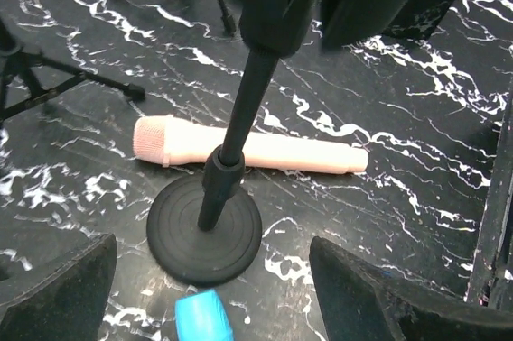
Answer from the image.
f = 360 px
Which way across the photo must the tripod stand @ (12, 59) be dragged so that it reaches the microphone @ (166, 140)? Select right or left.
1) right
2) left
1) right

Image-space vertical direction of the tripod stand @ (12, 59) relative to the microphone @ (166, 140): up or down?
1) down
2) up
2) up

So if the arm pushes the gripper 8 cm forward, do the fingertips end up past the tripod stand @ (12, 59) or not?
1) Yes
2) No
2) No

